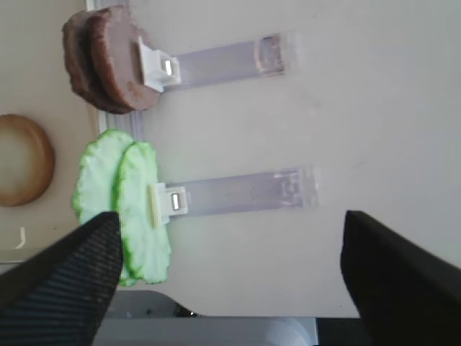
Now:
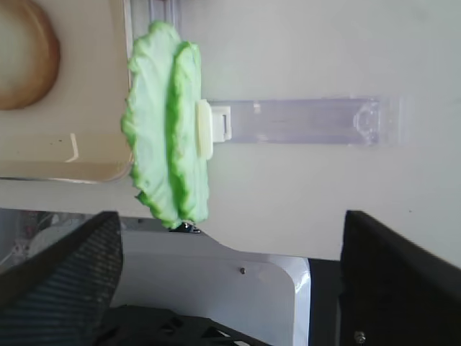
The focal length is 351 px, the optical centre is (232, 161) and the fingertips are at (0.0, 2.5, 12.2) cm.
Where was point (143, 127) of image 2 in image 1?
[89, 203]
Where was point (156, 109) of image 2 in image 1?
[102, 190]
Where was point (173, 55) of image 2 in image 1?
[123, 151]
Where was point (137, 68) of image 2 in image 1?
[85, 163]
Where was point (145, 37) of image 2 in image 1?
[94, 142]
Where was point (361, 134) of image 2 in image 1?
[289, 199]
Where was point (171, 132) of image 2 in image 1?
[115, 206]
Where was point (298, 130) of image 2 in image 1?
[239, 201]
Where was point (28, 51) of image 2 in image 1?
[30, 159]
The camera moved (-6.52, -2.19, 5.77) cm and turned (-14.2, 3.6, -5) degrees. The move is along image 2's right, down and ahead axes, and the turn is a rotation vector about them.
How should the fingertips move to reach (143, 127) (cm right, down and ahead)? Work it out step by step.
Same point in image 1: (89, 203)
Lens distortion: small
With the camera's turn undone = (89, 203) rotated by (14.2, -3.6, 5) degrees = (62, 101)
Parallax in x = 62 − 143 = -81 px
Pixels from centre = 62 − 232 = -170 px
Depth = (focal length × move right − pixels from centre × move ahead) ÷ parallax = (351 × (-6.52) − (-170) × 5.77) ÷ (-81) = (-2288.52 − (-980.9)) ÷ (-81) = -1307.62 ÷ (-81) = 16.1 cm
Right of the camera = (x − centre x) × depth ÷ focal length = (143 − 232) × 16.1 ÷ 351 = -4.1 cm
Down from the camera = (y − centre y) × depth ÷ focal length = (127 − 161) × 16.1 ÷ 351 = -1.6 cm
From the fingertips = (right, down, depth) − fingertips = (-4.1, -1.6, 16.1) − (0.0, 2.5, 12.2) = (-4.1, -4.1, 3.9) cm
Between the fingers? no
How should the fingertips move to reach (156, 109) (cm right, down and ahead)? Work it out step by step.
Same point in image 1: (102, 190)
Lens distortion: small
With the camera's turn undone = (102, 190) rotated by (14.2, -3.6, 5) degrees = (76, 89)
Parallax in x = 76 − 156 = -80 px
Pixels from centre = 76 − 232 = -156 px
Depth = (focal length × move right − pixels from centre × move ahead) ÷ parallax = (351 × (-6.52) − (-156) × 5.77) ÷ (-80) = (-2288.52 − (-900.12)) ÷ (-80) = -1388.4 ÷ (-80) = 17.4 cm
Right of the camera = (x − centre x) × depth ÷ focal length = (156 − 232) × 17.4 ÷ 351 = -3.8 cm
Down from the camera = (y − centre y) × depth ÷ focal length = (109 − 161) × 17.4 ÷ 351 = -2.6 cm
From the fingertips = (right, down, depth) − fingertips = (-3.8, -2.6, 17.4) − (0.0, 2.5, 12.2) = (-3.8, -5.1, 5.2) cm
Between the fingers? no
